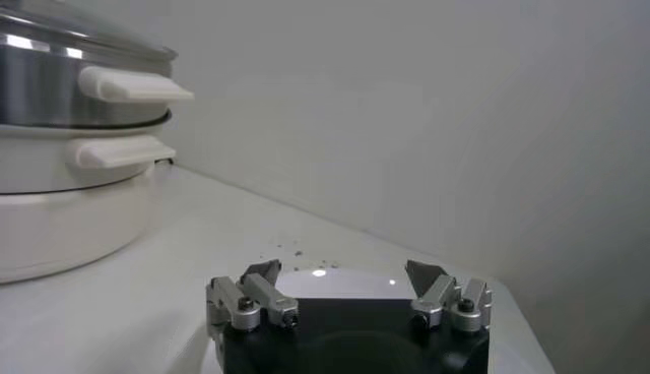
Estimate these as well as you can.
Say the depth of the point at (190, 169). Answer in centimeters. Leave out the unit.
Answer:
66.1
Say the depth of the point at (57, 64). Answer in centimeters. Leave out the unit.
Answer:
24.2
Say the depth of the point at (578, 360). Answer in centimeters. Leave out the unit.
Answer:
58.9
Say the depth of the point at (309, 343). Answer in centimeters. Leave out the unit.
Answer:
13.4
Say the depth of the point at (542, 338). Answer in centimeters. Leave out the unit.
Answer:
59.3
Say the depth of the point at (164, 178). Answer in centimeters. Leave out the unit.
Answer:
59.2
